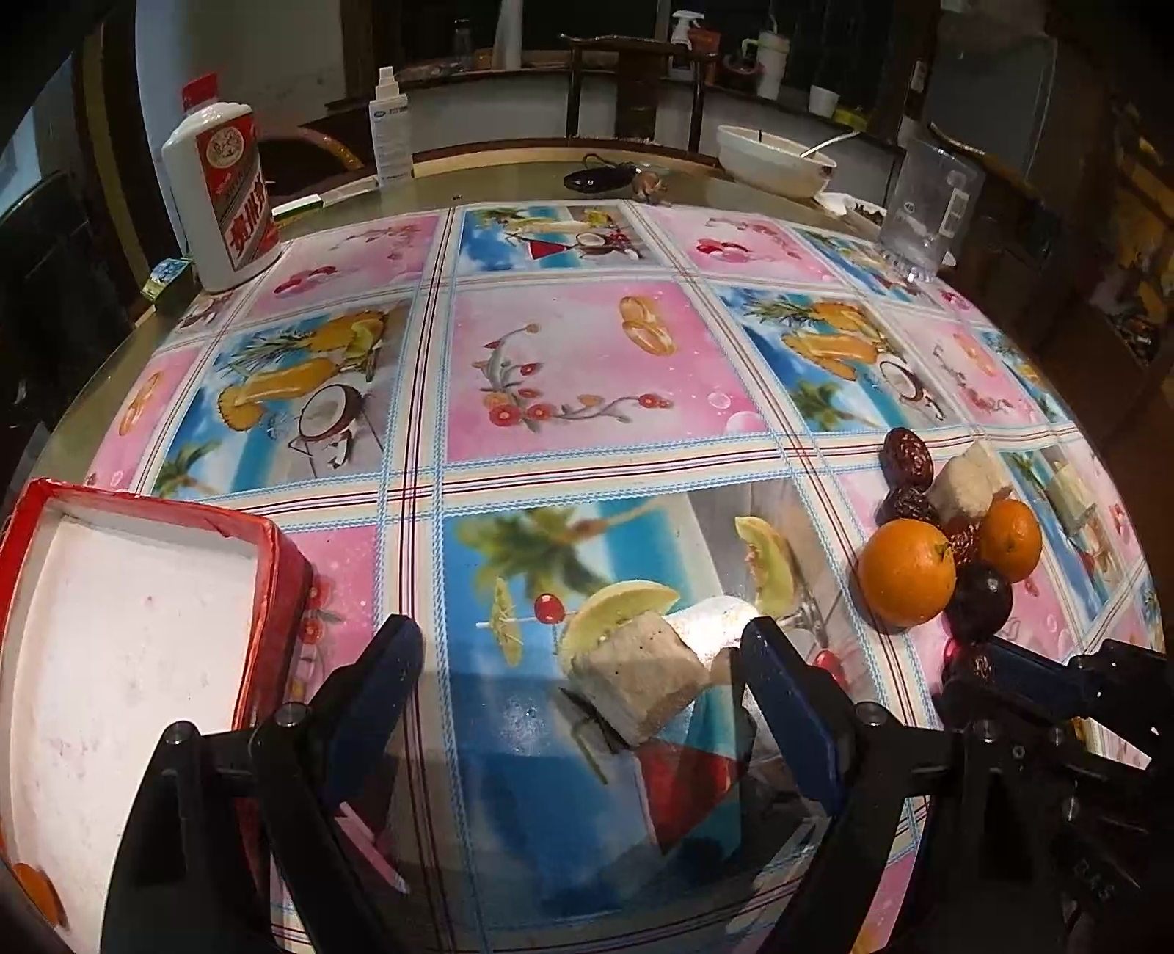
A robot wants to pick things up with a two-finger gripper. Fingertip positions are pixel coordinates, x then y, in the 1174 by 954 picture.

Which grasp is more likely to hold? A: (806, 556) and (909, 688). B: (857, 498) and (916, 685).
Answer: B

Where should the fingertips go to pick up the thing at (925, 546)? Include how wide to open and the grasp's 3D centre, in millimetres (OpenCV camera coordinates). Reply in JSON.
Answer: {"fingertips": [[847, 518], [933, 655]], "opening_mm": 59, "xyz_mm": [106, 31, 126]}

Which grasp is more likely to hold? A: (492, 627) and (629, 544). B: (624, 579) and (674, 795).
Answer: B

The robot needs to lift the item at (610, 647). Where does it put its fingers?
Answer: [[560, 735], [704, 638]]

